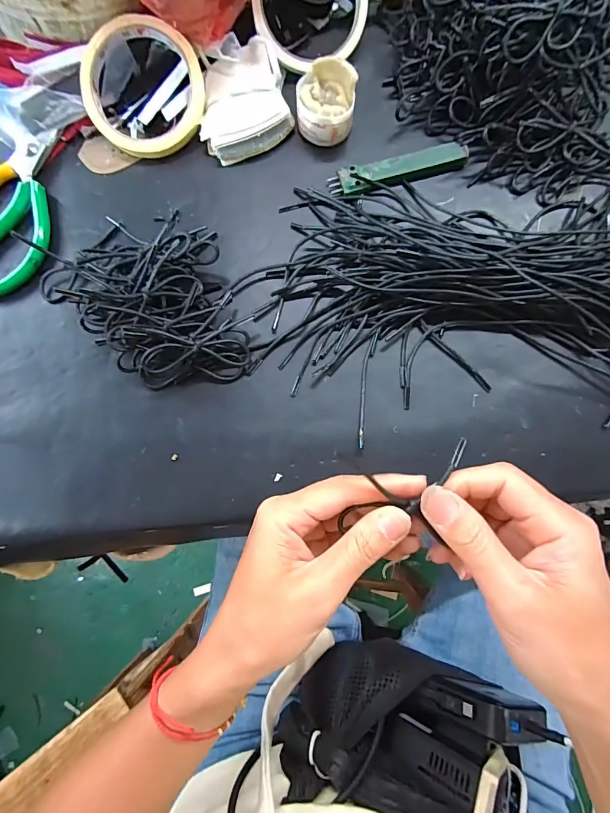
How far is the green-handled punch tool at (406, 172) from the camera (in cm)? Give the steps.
Edges: (328, 188), (468, 151)
Physical size parallel to the image plane ≈ 11.4 cm
Apparent size = √((468 − 328)² + (188 − 151)²) = 145 px
Focal length ≈ 390 px
Depth = focal length × physical size ÷ apparent size = 390 × 11.4 ÷ 145 = 30.7 cm
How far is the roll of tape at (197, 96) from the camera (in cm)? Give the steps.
Edges: (138, 12), (139, 159)
Physical size parallel to the image plane ≈ 11.4 cm
Apparent size = √((139 − 138)² + (159 − 12)²) = 147 px
Depth = focal length × physical size ÷ apparent size = 390 × 11.4 ÷ 147 = 30.2 cm
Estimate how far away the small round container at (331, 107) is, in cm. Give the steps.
Edges: (331, 55), (319, 147)
Physical size parallel to the image plane ≈ 7.1 cm
Apparent size = √((331 − 319)² + (147 − 55)²) = 93 px
Depth = focal length × physical size ÷ apparent size = 390 × 7.1 ÷ 93 = 29.8 cm
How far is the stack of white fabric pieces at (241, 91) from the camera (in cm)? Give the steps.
Edges: (231, 32), (231, 165)
Physical size parallel to the image plane ≈ 10.7 cm
Apparent size = 165 − 32 = 133 px
Depth = focal length × physical size ÷ apparent size = 390 × 10.7 ÷ 133 = 31.4 cm
